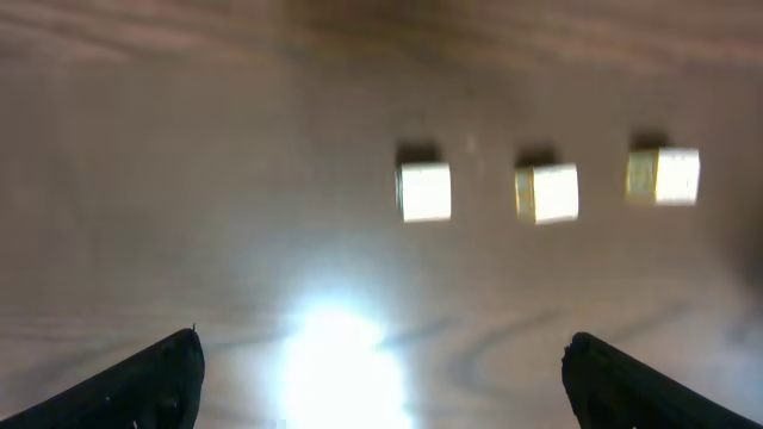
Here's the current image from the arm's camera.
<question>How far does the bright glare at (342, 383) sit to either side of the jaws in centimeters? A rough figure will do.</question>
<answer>left: 3</answer>
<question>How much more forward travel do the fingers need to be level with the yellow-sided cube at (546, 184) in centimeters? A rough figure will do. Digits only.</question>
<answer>16</answer>
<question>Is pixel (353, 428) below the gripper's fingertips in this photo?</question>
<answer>yes</answer>
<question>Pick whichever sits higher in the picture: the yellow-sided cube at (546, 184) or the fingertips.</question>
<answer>the yellow-sided cube at (546, 184)</answer>
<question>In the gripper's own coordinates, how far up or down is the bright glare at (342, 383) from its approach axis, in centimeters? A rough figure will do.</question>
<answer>down: 16</answer>
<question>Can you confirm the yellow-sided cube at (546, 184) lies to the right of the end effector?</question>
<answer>yes</answer>
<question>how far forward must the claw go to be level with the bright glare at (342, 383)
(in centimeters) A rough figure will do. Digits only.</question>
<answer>13</answer>
